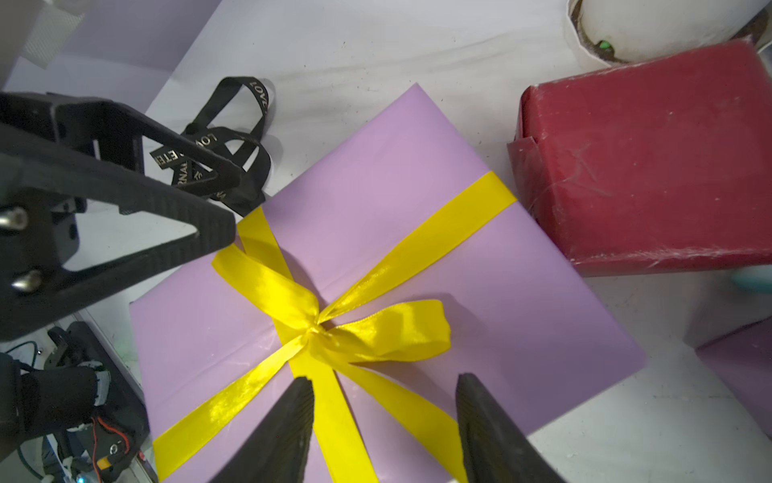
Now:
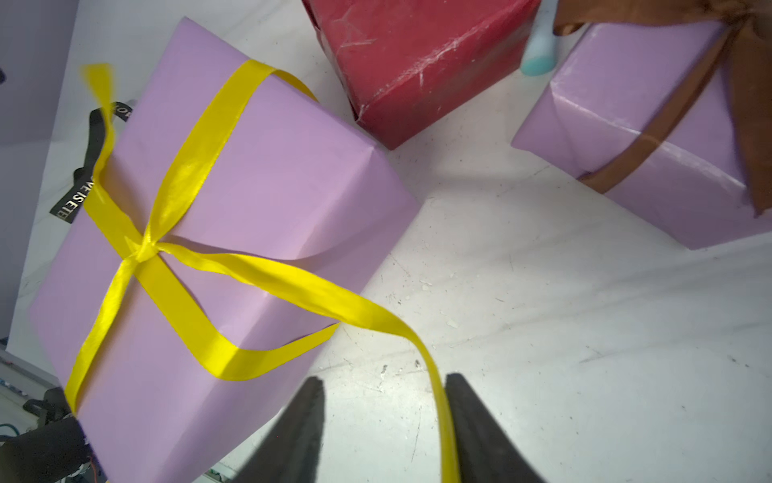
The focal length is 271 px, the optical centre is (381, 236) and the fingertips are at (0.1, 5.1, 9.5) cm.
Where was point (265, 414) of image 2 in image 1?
out of view
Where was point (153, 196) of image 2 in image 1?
[330, 280]
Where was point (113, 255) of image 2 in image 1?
[259, 315]
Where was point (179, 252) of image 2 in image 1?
[379, 384]
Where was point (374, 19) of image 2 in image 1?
[617, 174]
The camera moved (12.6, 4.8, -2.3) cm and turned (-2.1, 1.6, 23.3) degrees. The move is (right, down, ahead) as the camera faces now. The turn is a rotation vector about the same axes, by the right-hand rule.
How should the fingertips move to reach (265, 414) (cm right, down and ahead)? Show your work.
In image 1: out of view, so can't triangulate
Depth by eye ~ 22.1 cm
Right of the camera ~ -9.5 cm
Down from the camera ~ 13.6 cm
Offset = (right, down, depth) - fingertips = (-9.5, 13.6, 22.1) - (0.1, 5.1, 9.5) = (-9.6, 8.5, 12.6) cm
Would closing now pinch that exact spot? no
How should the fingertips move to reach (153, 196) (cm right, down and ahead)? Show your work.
In image 1: (330, 280)
Lens distortion: small
Corrected for the turn = (330, 280) rotated by (2.1, -1.6, -23.3) degrees = (342, 288)
Shift in x = 342 - 153 = 189 px
Pixels from centre = 342 - 381 = -39 px
Depth = (focal length * move right - pixels from centre * move ahead) / shift = (271 * 12.6 - (-39) * (-2.3)) / 189 = (3414.6 - 89.7) / 189 = 3324.9 / 189 = 17.6 cm
Right of the camera ~ -14.8 cm
Down from the camera ~ -2.4 cm
Offset = (right, down, depth) - fingertips = (-14.8, -2.4, 17.6) - (0.1, 5.1, 9.5) = (-14.9, -7.5, 8.1) cm
Would closing now pinch that exact spot? no
